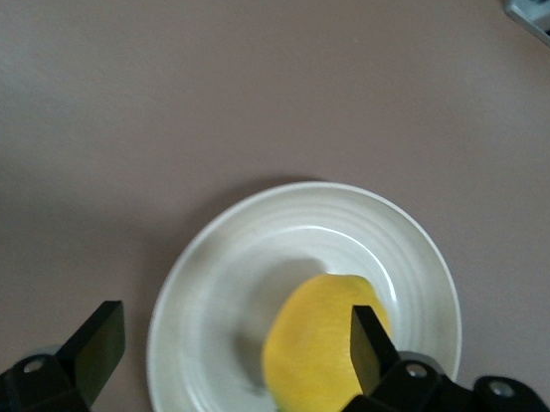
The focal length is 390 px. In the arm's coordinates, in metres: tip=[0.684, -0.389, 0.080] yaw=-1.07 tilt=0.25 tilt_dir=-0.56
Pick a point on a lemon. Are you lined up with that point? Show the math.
Lemon: pixel (306, 364)
Going straight down, the gripper lands at: (220, 284)
Error right in the image: about 0.039 m
Error up in the image: about -0.033 m
Image right, in the arm's axes = (cos(yaw), sin(yaw)) = (cos(-1.07), sin(-1.07)) = (0.480, -0.877)
Image up, in the arm's axes = (-sin(yaw), cos(yaw)) = (0.877, 0.480)
Move = error right * image right + error up * image up = 0.039 * (0.480, -0.877) + (-0.033) * (0.877, 0.480) = (-0.010, -0.050) m
Goal = tip + move = (0.684, -0.389) + (-0.010, -0.050) = (0.674, -0.439) m
Length of the move = sqrt((-0.010)^2 + (-0.050)^2) = 0.051 m
Lined up (within 0.02 m)? 0.051 >= 0.02, so no
